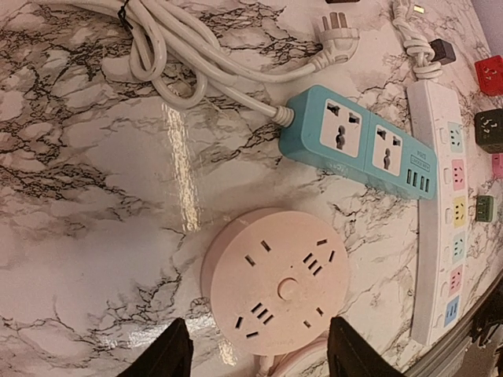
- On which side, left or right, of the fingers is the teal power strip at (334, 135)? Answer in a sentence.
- For alignment with the teal power strip, the direction of travel is right.
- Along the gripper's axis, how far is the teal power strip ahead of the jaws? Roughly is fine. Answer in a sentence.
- The approach depth from the fingertips to the teal power strip is about 11 centimetres.
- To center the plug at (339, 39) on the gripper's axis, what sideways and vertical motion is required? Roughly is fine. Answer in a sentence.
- Aligning the claw with the plug at (339, 39) in the gripper's own frame takes 7 centimetres to the right and 12 centimetres up.
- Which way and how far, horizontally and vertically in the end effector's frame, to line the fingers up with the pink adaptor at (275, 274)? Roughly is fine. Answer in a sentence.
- Aligning the claw with the pink adaptor at (275, 274) in gripper coordinates takes 1 centimetre to the right and 2 centimetres down.
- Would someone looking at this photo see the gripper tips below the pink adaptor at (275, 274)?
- Yes.
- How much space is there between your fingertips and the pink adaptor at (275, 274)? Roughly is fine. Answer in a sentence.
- The straight-line distance between the gripper tips and the pink adaptor at (275, 274) is 6 centimetres.
